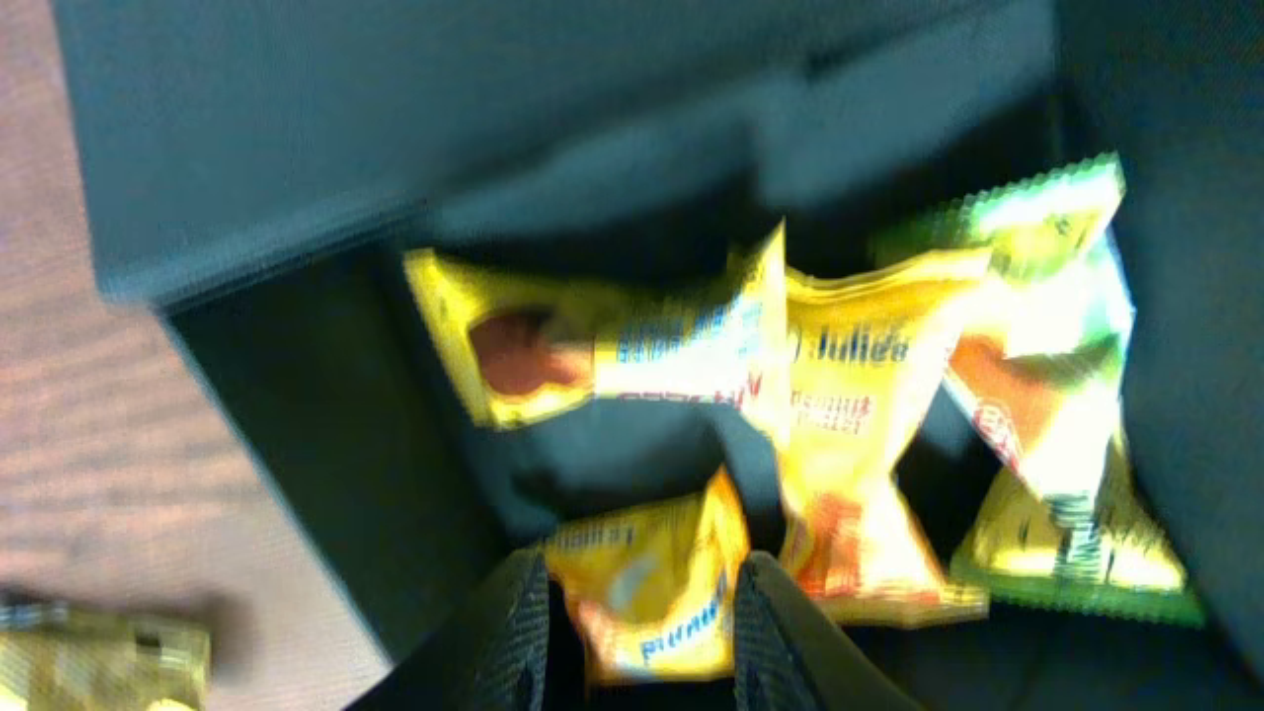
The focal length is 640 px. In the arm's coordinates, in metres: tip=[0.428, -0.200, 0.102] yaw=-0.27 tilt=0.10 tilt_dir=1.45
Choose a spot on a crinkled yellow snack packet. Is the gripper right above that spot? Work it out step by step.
Crinkled yellow snack packet: pixel (546, 342)
Spot straight below the gripper: (637, 403)
Offset right in the image ~ -0.023 m
Offset up in the image ~ 0.012 m
Image right, in the arm's axes = (cos(yaw), sin(yaw)) = (cos(-0.27), sin(-0.27)) = (0.964, -0.267)
Image up, in the arm's axes = (-sin(yaw), cos(yaw)) = (0.267, 0.964)
Move = offset right * image right + offset up * image up = -0.023 * (0.964, -0.267) + 0.012 * (0.267, 0.964) = (-0.019, 0.018) m
New position = tip + move = (0.428, -0.200) + (-0.019, 0.018) = (0.409, -0.182) m
Distance to move = sqrt((-0.019)**2 + 0.018**2) = 0.026 m
Lined up (within 0.02 m)? 0.026 >= 0.02, so no
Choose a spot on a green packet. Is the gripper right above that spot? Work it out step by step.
Green packet: pixel (1095, 565)
Spot straight below the gripper: (637, 403)
Offset right in the image ~ 0.118 m
Offset up in the image ~ -0.041 m
Image right, in the arm's axes = (cos(yaw), sin(yaw)) = (cos(-0.27), sin(-0.27)) = (0.964, -0.267)
Image up, in the arm's axes = (-sin(yaw), cos(yaw)) = (0.267, 0.964)
Move = offset right * image right + offset up * image up = 0.118 * (0.964, -0.267) + (-0.041) * (0.267, 0.964) = (0.103, -0.071) m
New position = tip + move = (0.428, -0.200) + (0.103, -0.071) = (0.531, -0.271) m
Distance to move = sqrt(0.103**2 + (-0.071)**2) = 0.125 m
Lined up (within 0.02 m)? 0.125 >= 0.02, so no
